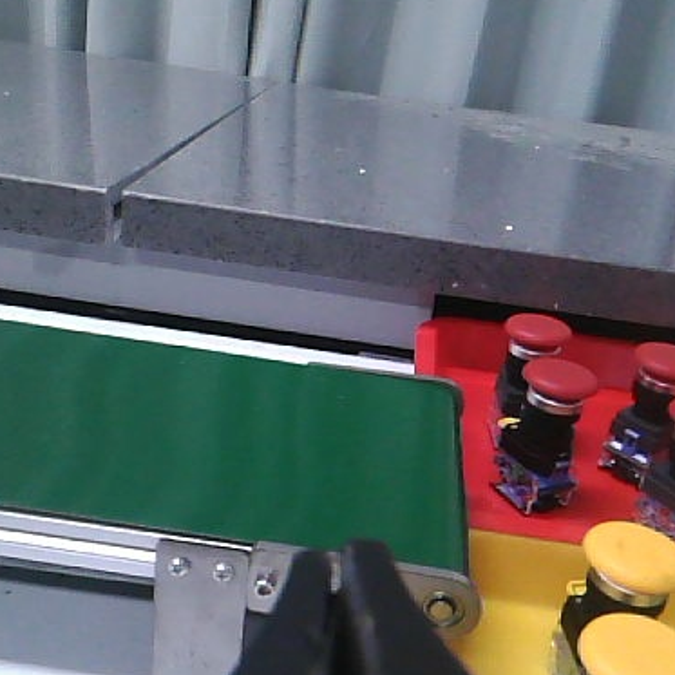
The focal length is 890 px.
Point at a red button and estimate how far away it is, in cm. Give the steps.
Location: (567, 382)
Opposite edges: (526, 369), (594, 392)
Size in pixels = √((594 - 526)² + (392 - 369)²) = 72 px
True size ≈ 3.5 cm
Distance from the camera = focal length × true size / size in pixels = 890 × 3.5 / 72 = 43.3 cm
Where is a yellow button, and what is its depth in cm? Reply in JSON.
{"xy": [639, 659], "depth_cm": 27.2}
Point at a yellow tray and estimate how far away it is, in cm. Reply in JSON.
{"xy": [523, 574], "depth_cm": 40.3}
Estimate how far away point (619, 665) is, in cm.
26.9
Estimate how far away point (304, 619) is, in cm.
9.2
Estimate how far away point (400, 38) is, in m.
1.235
